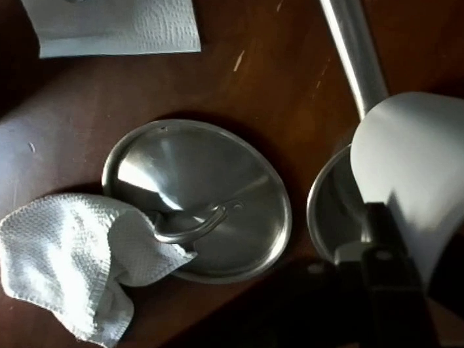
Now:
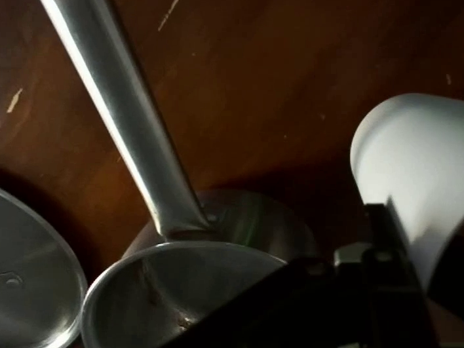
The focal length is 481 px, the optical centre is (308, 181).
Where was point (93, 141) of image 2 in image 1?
[294, 85]
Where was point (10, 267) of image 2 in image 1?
[234, 197]
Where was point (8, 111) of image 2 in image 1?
[234, 70]
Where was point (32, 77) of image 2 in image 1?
[251, 40]
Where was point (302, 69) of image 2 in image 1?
out of view
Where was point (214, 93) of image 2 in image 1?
[385, 29]
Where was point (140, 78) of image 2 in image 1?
[359, 5]
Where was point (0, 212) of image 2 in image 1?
[229, 151]
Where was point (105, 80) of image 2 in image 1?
[338, 8]
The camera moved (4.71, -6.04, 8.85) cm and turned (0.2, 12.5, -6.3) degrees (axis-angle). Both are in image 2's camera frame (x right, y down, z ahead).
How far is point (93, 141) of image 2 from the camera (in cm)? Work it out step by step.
Match in image 1: (294, 85)
Lens distortion: small
Corrected for the turn = (294, 85) rotated by (-0.2, -12.5, 6.3) degrees = (198, 77)
Disparity in x = 198 - 93 = 105 px
Pixels from centre = 198 - 308 = -110 px
Depth = (focal length * move right - pixels from centre * move ahead) / disparity = (481 * 4.71 - (-110) * 8.85) / 105 = (2265.51 - (-973.5)) / 105 = 3239.01 / 105 = 30.8 cm
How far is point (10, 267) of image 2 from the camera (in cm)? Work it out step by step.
Match in image 1: (234, 197)
Lens distortion: small
Corrected for the turn = (234, 197) rotated by (-0.2, -12.5, 6.3) degrees = (120, 185)
Disparity in x = 120 - 10 = 110 px
Pixels from centre = 120 - 308 = -188 px
Depth = (focal length * move right - pixels from centre * move ahead) / disparity = (481 * 4.71 - (-188) * 8.85) / 110 = (2265.51 - (-1663.8)) / 110 = 3929.31 / 110 = 35.7 cm
